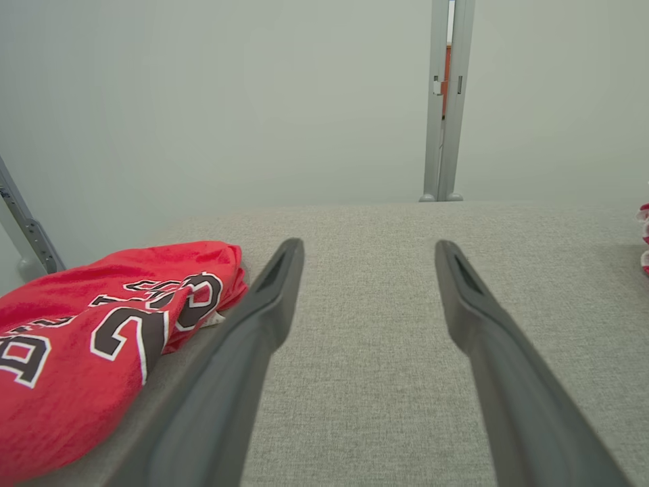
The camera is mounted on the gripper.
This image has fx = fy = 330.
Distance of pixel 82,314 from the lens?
That's 226mm.
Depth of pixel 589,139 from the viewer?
Roughly 670mm from the viewpoint.
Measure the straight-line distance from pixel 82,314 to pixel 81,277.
Looks like 108mm.
